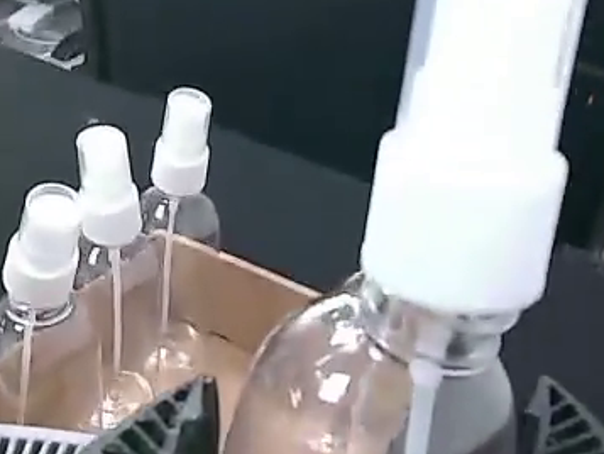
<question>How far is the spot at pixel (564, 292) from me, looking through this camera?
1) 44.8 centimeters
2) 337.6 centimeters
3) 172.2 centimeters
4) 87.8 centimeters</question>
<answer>1)</answer>
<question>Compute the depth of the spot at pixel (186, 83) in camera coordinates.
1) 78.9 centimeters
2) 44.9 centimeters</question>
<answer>1)</answer>
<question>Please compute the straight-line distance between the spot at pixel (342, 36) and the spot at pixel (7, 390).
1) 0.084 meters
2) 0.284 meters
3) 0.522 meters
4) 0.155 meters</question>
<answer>3)</answer>
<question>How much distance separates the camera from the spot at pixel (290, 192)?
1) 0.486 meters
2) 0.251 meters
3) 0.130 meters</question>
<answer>1)</answer>
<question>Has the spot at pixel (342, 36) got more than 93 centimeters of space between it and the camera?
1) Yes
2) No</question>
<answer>2)</answer>
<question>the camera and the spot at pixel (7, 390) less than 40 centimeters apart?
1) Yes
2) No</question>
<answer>1)</answer>
